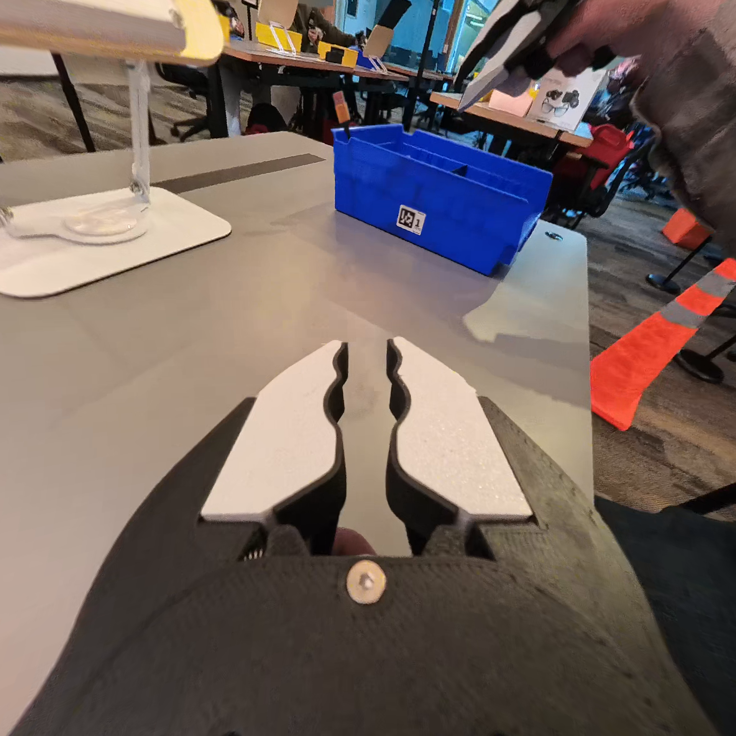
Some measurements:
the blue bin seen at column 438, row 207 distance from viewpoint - 41 cm
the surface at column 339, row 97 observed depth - 38 cm
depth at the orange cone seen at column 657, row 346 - 112 cm
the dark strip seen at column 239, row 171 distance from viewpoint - 54 cm
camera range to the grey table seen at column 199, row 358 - 25 cm
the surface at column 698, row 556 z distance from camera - 24 cm
